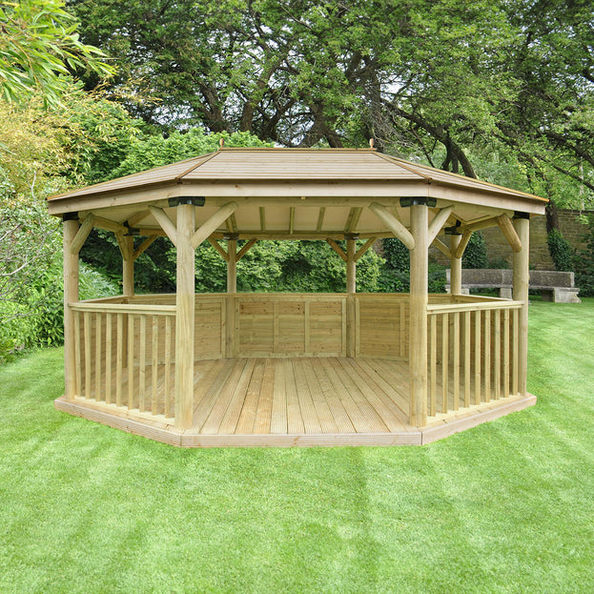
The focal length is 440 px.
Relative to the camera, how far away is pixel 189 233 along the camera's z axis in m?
4.32

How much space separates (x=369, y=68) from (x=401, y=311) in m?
9.73

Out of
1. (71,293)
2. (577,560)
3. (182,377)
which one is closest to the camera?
(577,560)

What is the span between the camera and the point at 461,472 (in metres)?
3.78

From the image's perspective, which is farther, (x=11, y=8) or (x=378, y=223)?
(x=378, y=223)

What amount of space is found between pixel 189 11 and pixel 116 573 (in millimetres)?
16541

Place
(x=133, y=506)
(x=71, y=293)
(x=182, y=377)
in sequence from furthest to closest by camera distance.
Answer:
(x=71, y=293) > (x=182, y=377) > (x=133, y=506)

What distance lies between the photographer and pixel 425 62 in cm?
1330

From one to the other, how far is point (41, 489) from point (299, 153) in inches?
178

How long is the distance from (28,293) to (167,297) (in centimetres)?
259

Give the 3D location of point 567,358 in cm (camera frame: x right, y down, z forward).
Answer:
(473, 107, 770)

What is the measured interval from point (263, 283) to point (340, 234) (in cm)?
375

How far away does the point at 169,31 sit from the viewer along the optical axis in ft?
47.3

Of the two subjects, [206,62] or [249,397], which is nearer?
[249,397]

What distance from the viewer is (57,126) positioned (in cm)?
1026

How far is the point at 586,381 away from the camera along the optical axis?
650 cm

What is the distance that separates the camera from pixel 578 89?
1517cm

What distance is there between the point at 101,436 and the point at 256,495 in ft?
6.58

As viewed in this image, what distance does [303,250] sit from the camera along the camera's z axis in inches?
483

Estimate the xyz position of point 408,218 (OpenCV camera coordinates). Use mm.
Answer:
(1815, -1272, 7168)

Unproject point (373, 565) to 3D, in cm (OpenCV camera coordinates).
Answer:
(46, 161, 263)

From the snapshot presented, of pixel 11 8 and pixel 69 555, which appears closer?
pixel 69 555

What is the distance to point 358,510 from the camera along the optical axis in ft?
10.5
